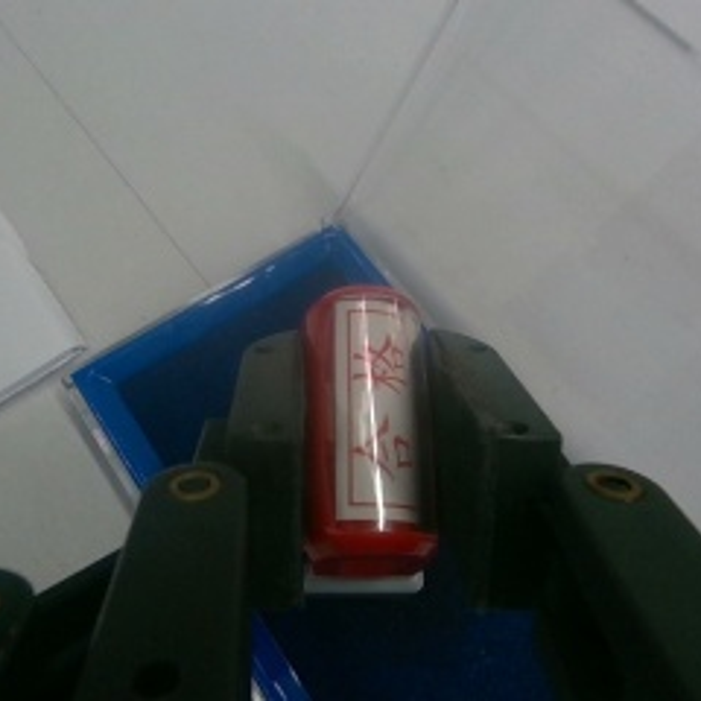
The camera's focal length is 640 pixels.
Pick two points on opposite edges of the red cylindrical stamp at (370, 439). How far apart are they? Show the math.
Physical span ~ 4.3 cm
Edges: (368, 287), (372, 576)
Span in pixels = sqrt((372 - 368)**2 + (576 - 287)**2) = 289 px
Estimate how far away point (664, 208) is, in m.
0.21
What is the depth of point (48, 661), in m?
0.06
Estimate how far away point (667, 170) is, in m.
0.21
